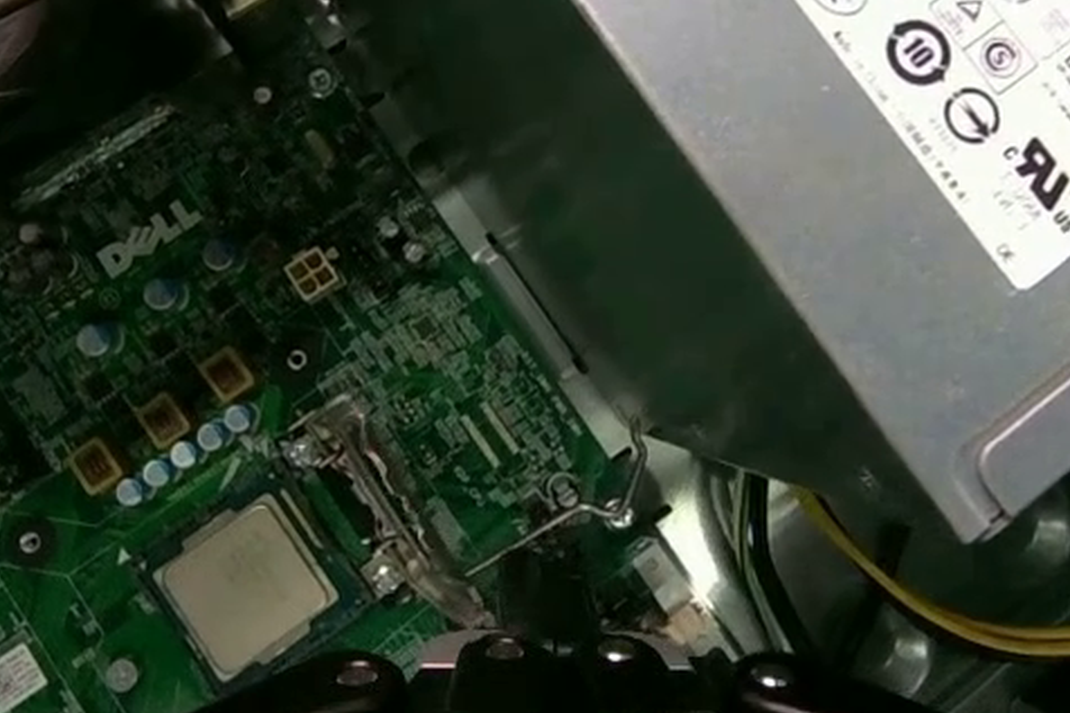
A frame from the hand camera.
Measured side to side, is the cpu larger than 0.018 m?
Yes.

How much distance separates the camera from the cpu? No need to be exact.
0.20 m.

